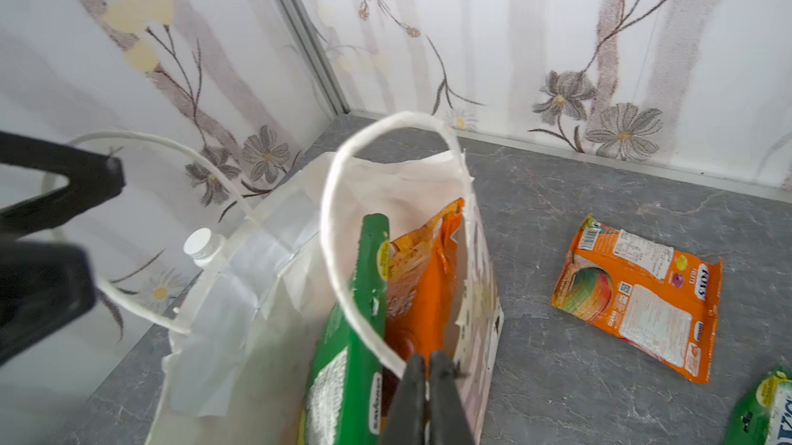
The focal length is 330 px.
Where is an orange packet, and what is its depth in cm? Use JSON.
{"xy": [641, 289], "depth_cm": 36.7}
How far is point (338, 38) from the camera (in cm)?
65.6
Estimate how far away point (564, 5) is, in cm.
43.3
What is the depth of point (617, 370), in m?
0.350
